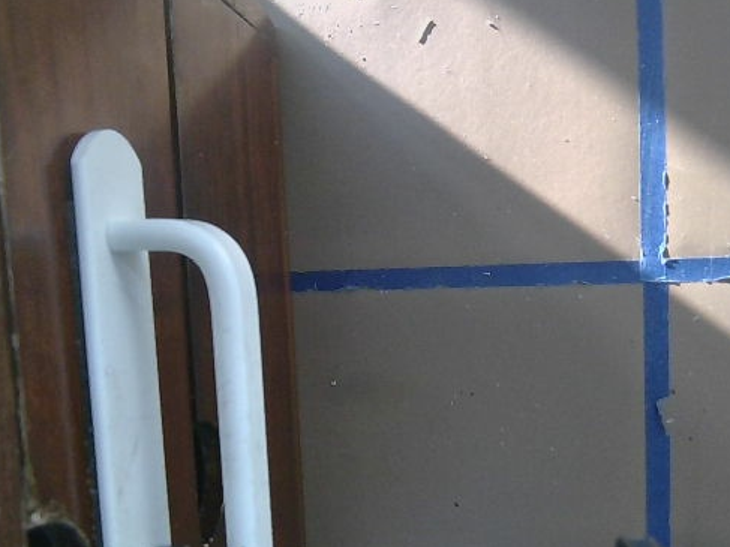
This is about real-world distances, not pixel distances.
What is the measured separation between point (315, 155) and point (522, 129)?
92 millimetres

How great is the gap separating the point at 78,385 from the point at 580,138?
0.749 ft

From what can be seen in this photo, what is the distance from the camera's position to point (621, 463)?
0.301m

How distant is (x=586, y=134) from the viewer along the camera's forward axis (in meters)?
0.298

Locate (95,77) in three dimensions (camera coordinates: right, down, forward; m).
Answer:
(-0.063, -0.046, 0.164)

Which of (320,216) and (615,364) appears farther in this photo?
(320,216)

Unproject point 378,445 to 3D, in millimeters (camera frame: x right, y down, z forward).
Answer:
(6, 80, 320)

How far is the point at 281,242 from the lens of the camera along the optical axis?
31.0 cm

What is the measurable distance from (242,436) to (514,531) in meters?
0.197

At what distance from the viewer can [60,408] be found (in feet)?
0.472

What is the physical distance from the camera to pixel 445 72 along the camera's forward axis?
308mm

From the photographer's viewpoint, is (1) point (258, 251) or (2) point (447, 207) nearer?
(1) point (258, 251)

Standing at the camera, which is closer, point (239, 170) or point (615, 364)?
point (239, 170)

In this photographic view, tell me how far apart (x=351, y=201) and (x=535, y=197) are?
0.081 metres

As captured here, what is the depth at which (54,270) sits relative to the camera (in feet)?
0.473

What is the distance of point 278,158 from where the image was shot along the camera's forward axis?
314mm

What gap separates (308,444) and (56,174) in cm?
21.0

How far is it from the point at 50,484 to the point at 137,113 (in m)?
0.097

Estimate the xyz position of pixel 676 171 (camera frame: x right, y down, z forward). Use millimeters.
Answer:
(128, -42, 292)

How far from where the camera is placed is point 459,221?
309mm

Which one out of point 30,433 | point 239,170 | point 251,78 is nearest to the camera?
point 30,433

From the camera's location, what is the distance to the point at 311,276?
1.058 feet

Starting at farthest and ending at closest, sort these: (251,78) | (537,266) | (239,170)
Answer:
(537,266) > (251,78) > (239,170)
